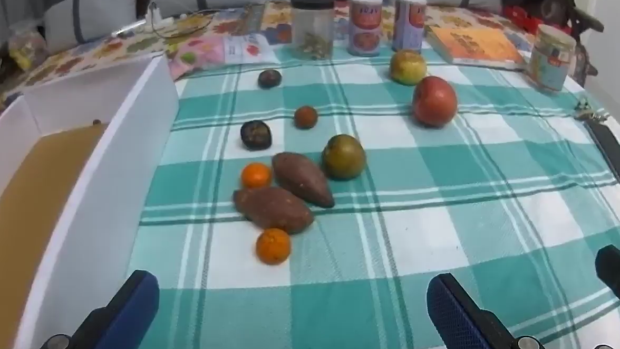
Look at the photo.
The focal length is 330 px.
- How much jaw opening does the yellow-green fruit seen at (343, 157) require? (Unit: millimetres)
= 47
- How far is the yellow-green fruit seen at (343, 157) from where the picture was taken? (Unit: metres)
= 0.341
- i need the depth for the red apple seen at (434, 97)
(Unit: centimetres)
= 38.9
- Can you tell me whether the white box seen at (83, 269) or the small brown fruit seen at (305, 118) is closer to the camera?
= white box
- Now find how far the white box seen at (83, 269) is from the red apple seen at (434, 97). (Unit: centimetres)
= 43.4
